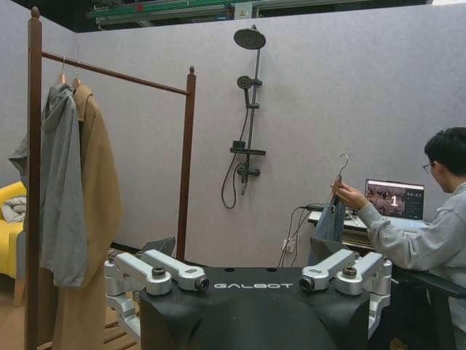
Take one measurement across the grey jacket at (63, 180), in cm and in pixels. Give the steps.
Real size ≈ 70.4 cm
Endpoints: (63, 84), (63, 286)
Size in the image = 286 - 84 = 202 px
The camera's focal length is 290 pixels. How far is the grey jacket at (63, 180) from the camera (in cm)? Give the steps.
Depth = focal length * real size / size in the image = 290 * 70.4 / 202 = 101.1 cm
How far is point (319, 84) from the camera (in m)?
2.12
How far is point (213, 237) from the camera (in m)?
2.49
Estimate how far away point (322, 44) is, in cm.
209.5
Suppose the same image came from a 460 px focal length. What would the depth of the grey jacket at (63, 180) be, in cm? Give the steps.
Depth = focal length * real size / size in the image = 460 * 70.4 / 202 = 160.3 cm
